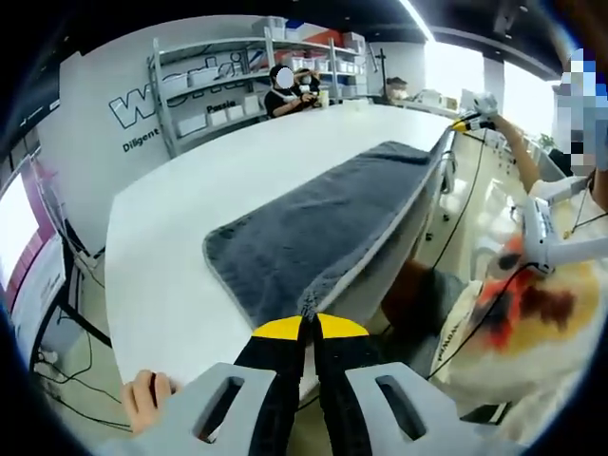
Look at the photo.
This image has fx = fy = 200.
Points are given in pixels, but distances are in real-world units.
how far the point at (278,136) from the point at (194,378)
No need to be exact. ~90 cm
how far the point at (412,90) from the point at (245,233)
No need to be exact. ~632 cm
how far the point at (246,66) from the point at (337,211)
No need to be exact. ~333 cm
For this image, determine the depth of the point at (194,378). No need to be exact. Looks like 15 cm.
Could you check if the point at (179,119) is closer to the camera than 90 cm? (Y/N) N
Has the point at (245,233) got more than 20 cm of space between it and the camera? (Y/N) Y
